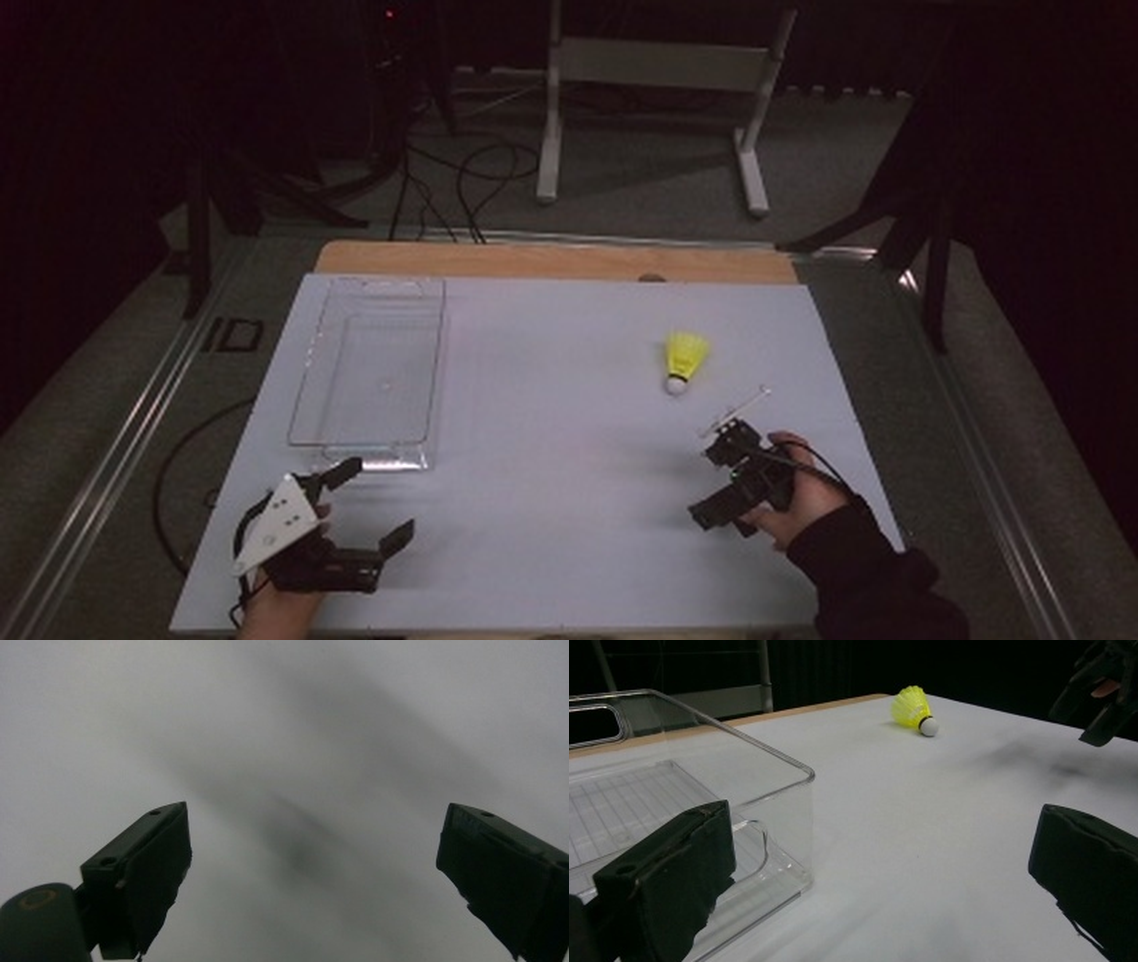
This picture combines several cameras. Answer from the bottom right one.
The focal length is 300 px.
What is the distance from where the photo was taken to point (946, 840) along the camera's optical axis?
9.43 inches

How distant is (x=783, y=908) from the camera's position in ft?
0.57

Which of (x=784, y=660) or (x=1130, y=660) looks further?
(x=784, y=660)

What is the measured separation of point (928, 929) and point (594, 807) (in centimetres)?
27.7

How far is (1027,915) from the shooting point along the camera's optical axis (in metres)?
0.18

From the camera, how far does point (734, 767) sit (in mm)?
224

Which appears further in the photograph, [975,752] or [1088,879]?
[975,752]

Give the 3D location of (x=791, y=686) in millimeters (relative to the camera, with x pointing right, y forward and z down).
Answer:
(-315, 1529, -585)

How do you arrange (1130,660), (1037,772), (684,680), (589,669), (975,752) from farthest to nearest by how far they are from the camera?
(684,680)
(589,669)
(975,752)
(1037,772)
(1130,660)

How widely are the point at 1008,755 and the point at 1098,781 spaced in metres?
0.10

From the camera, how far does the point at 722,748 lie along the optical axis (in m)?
0.23

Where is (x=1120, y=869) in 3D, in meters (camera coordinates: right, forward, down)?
(0.057, 0.063, 0.015)

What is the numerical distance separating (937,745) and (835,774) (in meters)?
0.17

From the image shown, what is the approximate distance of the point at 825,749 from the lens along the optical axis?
1.255 feet

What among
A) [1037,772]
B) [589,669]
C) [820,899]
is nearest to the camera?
[820,899]

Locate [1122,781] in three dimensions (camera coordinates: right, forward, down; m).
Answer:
(0.319, 0.356, -0.022)

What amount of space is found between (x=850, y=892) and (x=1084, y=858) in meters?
0.14

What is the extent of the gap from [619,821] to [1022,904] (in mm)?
298

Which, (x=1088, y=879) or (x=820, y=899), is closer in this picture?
(x=1088, y=879)

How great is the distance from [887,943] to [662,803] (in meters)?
0.22

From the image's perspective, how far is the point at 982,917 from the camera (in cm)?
17.9

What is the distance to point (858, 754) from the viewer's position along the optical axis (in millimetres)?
376

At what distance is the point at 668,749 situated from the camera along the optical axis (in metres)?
0.33
